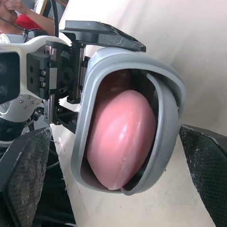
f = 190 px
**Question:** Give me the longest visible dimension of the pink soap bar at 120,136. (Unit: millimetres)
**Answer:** 40

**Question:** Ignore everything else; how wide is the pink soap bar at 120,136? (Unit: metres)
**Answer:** 0.024

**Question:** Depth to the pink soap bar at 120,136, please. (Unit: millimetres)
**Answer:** 66

